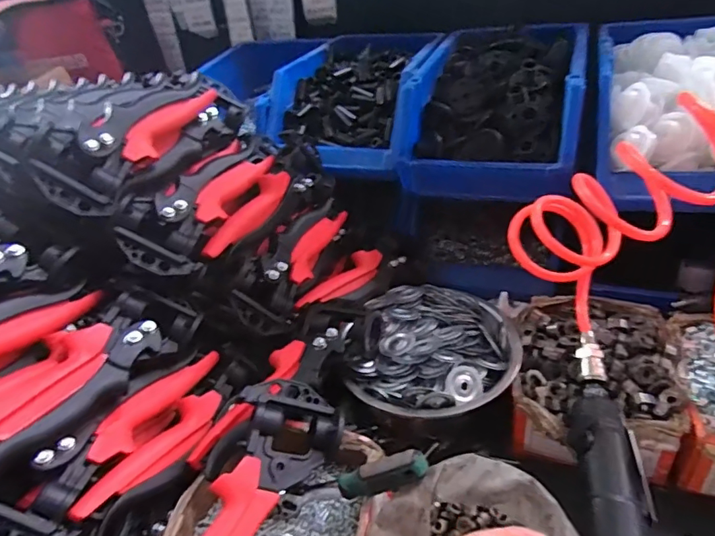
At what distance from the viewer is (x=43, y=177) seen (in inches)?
16.02

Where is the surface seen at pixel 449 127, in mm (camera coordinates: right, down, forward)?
(114, -173, 586)

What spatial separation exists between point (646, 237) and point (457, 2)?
776 millimetres

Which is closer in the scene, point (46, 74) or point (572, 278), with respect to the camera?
point (572, 278)

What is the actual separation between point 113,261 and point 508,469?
38.6 cm

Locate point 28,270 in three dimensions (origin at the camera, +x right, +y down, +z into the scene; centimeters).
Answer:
(-27.7, 0.2, 41.1)

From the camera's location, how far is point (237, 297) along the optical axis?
1.495ft

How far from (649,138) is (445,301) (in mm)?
262

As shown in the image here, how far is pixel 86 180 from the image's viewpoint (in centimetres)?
43.1

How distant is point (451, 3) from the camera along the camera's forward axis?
3.260 ft

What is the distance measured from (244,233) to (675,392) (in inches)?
16.54

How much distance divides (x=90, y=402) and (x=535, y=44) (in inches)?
25.15

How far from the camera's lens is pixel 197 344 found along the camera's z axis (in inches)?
18.61

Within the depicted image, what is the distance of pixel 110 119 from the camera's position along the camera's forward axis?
1.478 ft

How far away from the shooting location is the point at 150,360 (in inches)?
16.79

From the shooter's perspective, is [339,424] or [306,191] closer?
[339,424]

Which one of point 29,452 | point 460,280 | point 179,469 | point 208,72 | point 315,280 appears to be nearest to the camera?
point 29,452

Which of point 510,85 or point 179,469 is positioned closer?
point 179,469

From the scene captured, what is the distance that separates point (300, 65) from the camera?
2.392 ft

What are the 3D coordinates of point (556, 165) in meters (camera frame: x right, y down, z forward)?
(0.213, -0.109, 0.508)

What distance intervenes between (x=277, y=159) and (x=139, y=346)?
0.262 meters

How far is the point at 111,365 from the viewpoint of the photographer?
1.280 feet

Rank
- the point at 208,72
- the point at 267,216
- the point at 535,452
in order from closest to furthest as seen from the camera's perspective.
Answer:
the point at 535,452 → the point at 267,216 → the point at 208,72
